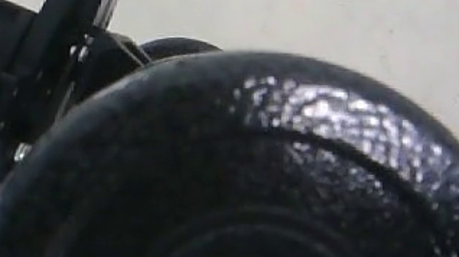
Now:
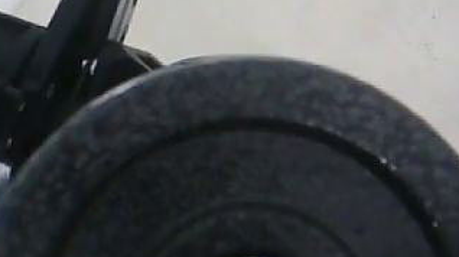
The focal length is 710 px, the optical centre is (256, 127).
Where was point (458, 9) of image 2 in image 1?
[413, 25]
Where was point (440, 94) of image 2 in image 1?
hidden
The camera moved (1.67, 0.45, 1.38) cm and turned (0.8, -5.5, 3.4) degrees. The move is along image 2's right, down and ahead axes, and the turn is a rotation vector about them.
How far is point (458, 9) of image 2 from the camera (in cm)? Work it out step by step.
Same point in image 1: (413, 25)
Lens distortion: small
Without the rotation = (413, 25) rotated by (-0.8, 5.5, -3.4) degrees = (480, 21)
Shift in x = 480 − 458 = 22 px
Pixels from centre = 480 − 256 = 224 px
Depth = (focal length × move right − pixels from centre × move ahead) ÷ shift = (710 × 1.67 − 224 × 1.38) ÷ 22 = (1185.7 − 309.12) ÷ 22 = 876.58 ÷ 22 = 39.8 cm
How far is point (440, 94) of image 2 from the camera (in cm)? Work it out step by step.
Same point in image 1: hidden, so can't triangulate
Estimated depth ≈ 37.2 cm
